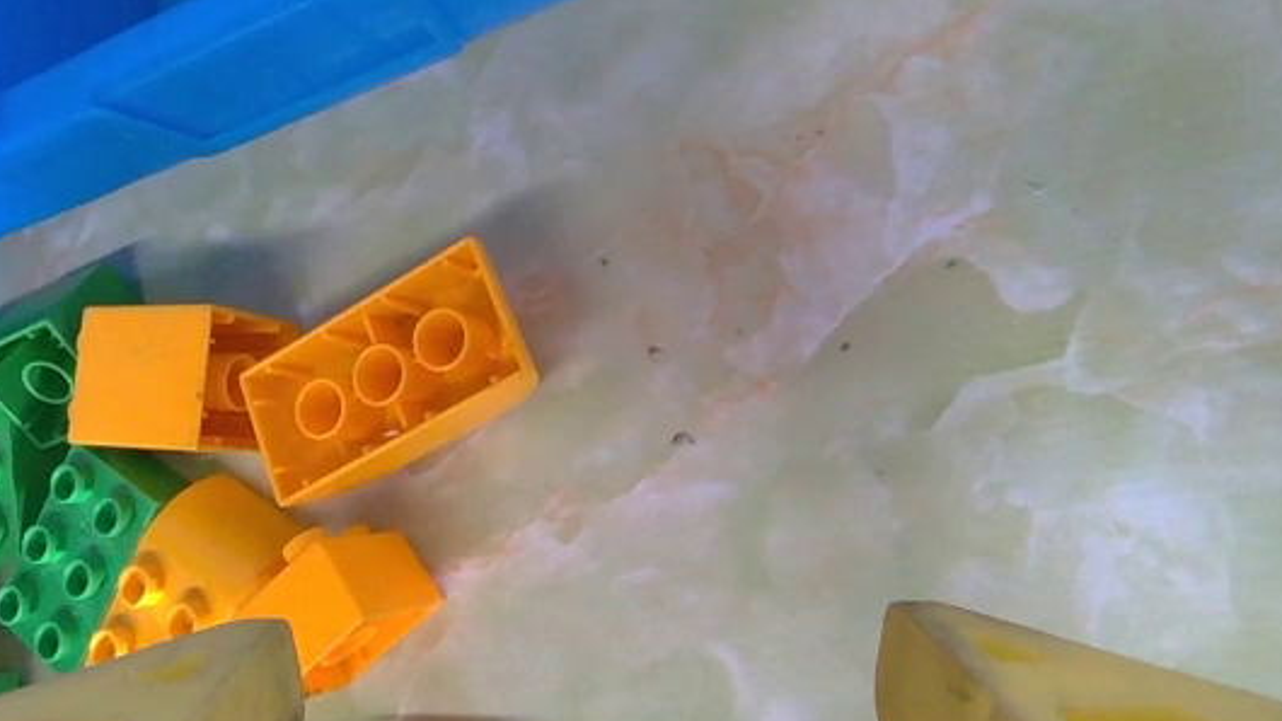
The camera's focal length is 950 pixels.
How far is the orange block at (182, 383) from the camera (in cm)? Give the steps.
Actual size ≈ 3.1 cm
Edge pixels: (179, 451), (187, 306)
Size in pixels = √((187 - 179)² + (451 - 306)²) = 145 px
Distance = focal length · actual size / size in pixels = 950 · 3.1 / 145 = 20.3 cm
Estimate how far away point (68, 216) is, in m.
0.271
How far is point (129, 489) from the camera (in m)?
0.219
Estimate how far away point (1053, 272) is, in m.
0.172
